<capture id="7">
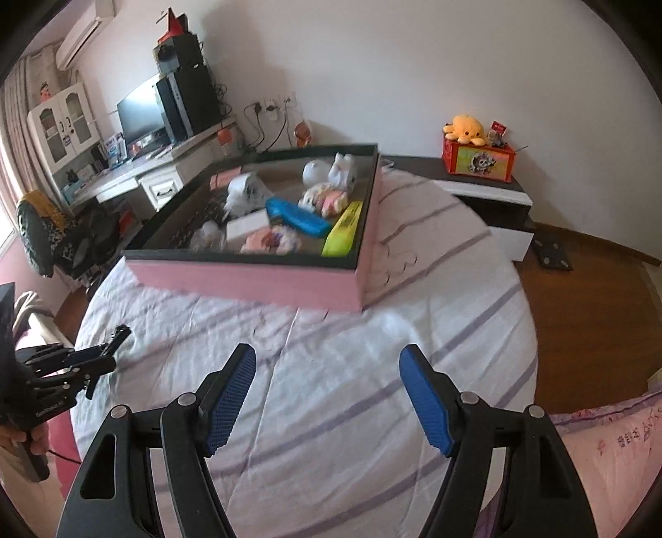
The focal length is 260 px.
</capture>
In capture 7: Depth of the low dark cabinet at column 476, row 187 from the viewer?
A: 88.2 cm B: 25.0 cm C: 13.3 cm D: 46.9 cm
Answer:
A: 88.2 cm
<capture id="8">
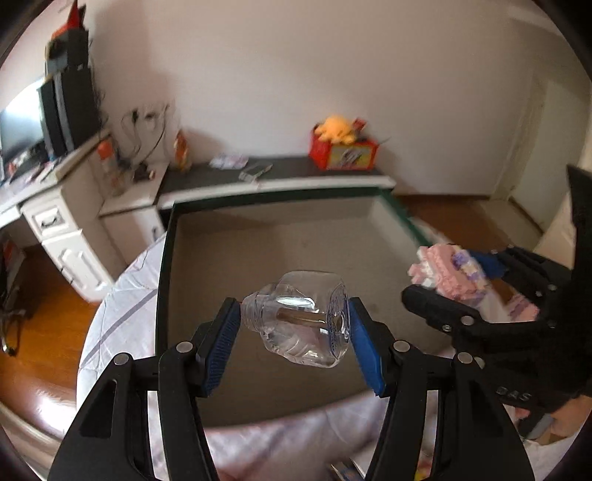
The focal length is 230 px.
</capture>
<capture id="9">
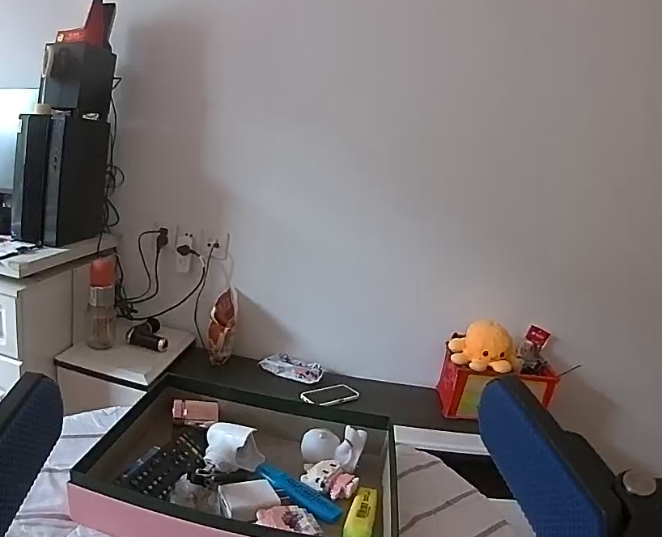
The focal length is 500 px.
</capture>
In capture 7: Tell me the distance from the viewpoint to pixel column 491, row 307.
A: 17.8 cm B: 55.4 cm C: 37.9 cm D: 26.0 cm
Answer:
A: 17.8 cm
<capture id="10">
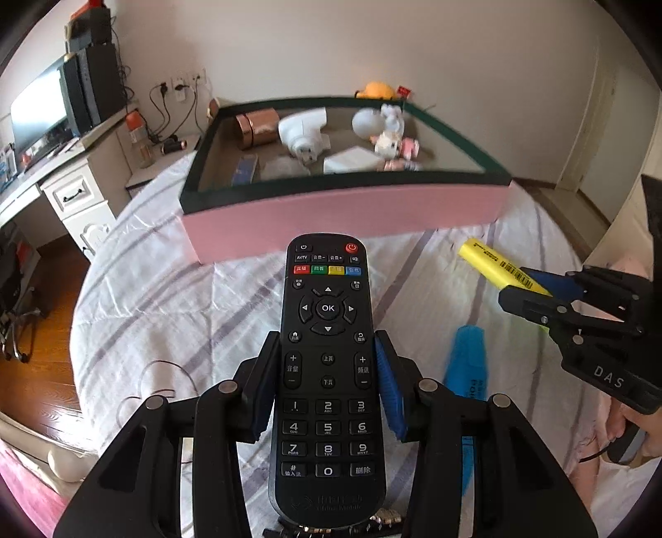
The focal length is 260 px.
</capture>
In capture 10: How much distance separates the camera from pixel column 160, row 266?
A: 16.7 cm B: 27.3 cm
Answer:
A: 16.7 cm
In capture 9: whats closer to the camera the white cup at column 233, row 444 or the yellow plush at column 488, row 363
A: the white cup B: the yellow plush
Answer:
A: the white cup
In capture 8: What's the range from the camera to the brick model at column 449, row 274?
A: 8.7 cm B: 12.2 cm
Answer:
B: 12.2 cm
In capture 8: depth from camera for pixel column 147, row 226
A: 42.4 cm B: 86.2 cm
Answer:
B: 86.2 cm
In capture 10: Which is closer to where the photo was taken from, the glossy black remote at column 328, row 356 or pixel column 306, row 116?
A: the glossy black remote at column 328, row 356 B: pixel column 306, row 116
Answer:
A: the glossy black remote at column 328, row 356
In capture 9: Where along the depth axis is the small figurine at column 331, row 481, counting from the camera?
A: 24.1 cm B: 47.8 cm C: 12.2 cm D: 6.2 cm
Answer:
B: 47.8 cm
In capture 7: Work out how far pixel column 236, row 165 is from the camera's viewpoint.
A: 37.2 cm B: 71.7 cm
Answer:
A: 37.2 cm
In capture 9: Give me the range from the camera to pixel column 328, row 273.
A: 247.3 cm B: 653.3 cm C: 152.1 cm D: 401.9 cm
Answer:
C: 152.1 cm
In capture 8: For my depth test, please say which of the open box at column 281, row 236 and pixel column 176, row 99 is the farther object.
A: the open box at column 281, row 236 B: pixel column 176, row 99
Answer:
B: pixel column 176, row 99
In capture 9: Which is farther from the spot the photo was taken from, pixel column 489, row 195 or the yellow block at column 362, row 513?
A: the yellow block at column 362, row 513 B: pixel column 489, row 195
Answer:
B: pixel column 489, row 195
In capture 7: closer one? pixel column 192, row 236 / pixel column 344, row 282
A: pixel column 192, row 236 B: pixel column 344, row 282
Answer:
B: pixel column 344, row 282
